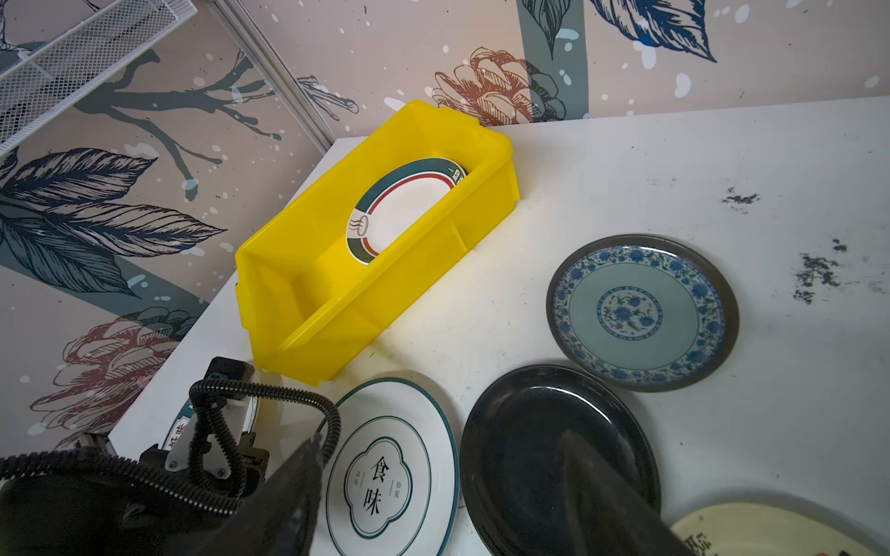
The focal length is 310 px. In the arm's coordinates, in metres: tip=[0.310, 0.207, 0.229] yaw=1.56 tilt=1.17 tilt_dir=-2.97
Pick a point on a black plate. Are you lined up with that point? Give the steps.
Black plate: at (542, 400)
Spot straight below the gripper: (547, 507)
Offset right in the picture ≈ 0.011 m
Offset up in the picture ≈ 0.074 m
Picture right, in the arm's axes = (cos(yaw), sin(yaw)) = (cos(1.56), sin(1.56)) = (0.011, 1.000)
Picture up, in the arm's axes = (-sin(yaw), cos(yaw)) = (-1.000, 0.011)
Move = offset right * picture right + offset up * picture up = 0.011 * (0.011, 1.000) + 0.074 * (-1.000, 0.011) = (-0.074, 0.012) m
Goal = tip + move = (0.310, 0.207) + (-0.074, 0.012) = (0.236, 0.219) m
Distance to move = sqrt((-0.074)^2 + 0.012^2) = 0.075 m
Lined up (within 0.02 m)? 0.075 >= 0.02, so no
